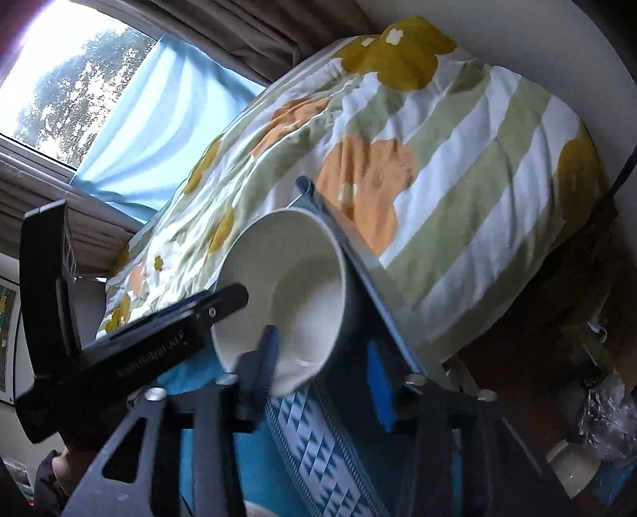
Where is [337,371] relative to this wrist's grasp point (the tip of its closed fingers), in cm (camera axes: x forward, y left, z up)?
(3.0, -1.1, -3.3)

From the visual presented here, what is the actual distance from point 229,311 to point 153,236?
1113 millimetres

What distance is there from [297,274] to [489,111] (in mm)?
445

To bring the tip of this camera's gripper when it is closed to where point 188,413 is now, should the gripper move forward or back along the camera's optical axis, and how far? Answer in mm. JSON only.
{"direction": "back", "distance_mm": 67}

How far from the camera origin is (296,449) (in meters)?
0.158

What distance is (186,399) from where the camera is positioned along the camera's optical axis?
0.226 feet

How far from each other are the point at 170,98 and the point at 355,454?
1.380 metres

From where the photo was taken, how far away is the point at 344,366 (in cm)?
15.8

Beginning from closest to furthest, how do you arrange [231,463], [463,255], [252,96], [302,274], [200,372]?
[231,463] → [302,274] → [200,372] → [463,255] → [252,96]

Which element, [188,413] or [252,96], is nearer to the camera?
[188,413]

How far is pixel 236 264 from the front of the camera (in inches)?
6.87

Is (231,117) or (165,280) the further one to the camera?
(231,117)

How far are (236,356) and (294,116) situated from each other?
0.651 metres

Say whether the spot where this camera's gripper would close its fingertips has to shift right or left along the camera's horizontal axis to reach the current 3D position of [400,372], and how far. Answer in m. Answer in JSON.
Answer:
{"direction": "right", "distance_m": 0.029}

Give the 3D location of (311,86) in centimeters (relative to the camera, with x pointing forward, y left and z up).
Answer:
(58.7, 2.3, 56.6)

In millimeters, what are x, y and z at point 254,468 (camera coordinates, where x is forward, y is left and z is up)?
(166, 60, -183)

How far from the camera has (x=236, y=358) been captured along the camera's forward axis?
151 millimetres

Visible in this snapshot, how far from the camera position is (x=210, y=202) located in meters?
0.743

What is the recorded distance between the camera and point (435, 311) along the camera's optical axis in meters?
0.312

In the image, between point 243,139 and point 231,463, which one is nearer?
point 231,463

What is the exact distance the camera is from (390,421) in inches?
2.66

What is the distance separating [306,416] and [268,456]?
6.5 centimetres

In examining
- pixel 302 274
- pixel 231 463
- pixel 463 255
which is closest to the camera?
pixel 231 463

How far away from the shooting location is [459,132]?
316mm

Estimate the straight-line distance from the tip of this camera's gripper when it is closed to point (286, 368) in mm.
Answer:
47

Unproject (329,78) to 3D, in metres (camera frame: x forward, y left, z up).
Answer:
(0.562, -0.031, 0.576)

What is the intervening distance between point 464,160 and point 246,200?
43.9 cm
